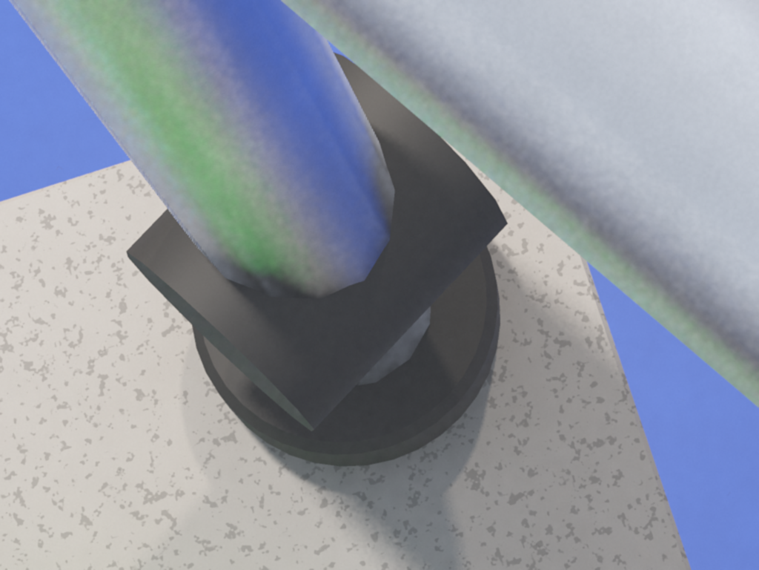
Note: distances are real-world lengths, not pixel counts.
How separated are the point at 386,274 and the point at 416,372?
119 millimetres

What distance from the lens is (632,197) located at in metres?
0.396

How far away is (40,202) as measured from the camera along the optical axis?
1.004 m

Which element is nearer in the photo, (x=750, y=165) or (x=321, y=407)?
(x=750, y=165)

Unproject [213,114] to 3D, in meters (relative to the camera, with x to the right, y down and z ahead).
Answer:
(-0.045, -0.046, 0.682)

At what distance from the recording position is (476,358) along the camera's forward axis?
94.0cm

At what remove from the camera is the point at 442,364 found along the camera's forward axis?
93.9 cm

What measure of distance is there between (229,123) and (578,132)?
306 millimetres

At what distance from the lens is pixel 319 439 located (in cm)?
93.7

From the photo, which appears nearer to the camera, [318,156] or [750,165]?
[750,165]

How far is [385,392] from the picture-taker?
3.079 feet

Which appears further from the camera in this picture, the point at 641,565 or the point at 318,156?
the point at 641,565

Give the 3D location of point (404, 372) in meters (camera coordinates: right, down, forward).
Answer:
(0.009, 0.033, 0.940)

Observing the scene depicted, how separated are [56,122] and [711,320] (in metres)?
1.525

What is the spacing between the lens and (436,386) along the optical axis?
3.076ft

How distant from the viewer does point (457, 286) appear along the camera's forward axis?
3.103 ft

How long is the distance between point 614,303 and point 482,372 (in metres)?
0.884

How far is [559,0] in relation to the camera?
38.7cm

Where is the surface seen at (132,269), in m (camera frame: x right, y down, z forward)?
(-0.098, -0.006, 0.995)

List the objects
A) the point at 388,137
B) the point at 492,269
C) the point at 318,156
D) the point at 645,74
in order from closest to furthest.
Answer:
the point at 645,74 < the point at 318,156 < the point at 388,137 < the point at 492,269

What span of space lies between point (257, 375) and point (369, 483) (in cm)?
13.7

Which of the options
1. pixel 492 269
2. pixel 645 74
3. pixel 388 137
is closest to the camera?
pixel 645 74

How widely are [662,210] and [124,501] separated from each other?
1.978ft
